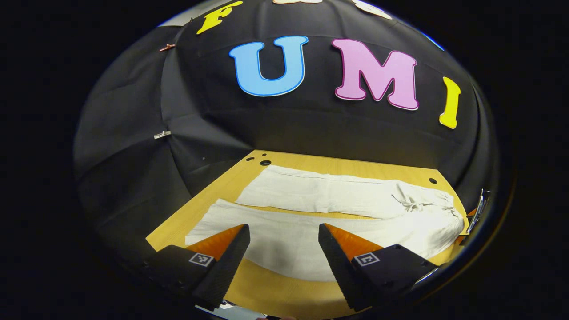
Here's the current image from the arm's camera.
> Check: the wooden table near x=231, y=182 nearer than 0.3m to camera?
No
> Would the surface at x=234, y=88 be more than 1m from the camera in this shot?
No
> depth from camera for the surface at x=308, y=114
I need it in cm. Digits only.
53.6
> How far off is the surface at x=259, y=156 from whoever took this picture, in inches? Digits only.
29.4
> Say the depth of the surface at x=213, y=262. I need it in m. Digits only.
0.066
